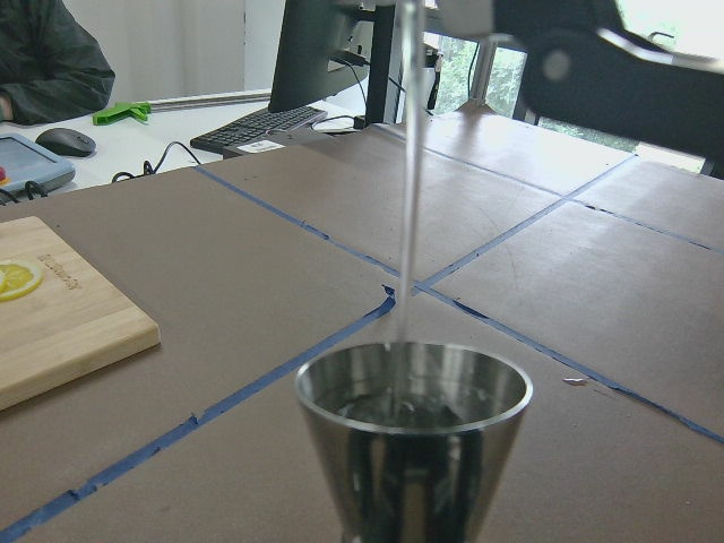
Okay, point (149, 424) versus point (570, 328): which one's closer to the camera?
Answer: point (149, 424)
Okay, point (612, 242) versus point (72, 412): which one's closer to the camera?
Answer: point (72, 412)
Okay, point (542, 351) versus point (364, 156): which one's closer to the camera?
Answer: point (542, 351)
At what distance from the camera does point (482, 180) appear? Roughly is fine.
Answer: 33 in
